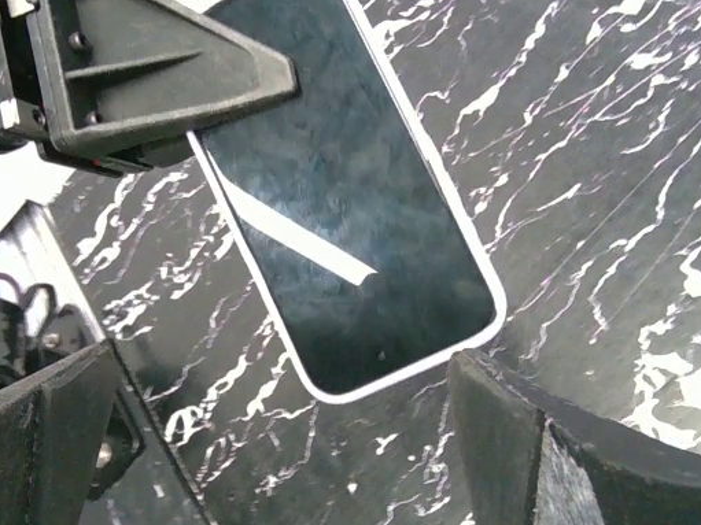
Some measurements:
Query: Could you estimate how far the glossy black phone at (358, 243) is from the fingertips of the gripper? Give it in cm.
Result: approx 6.6 centimeters
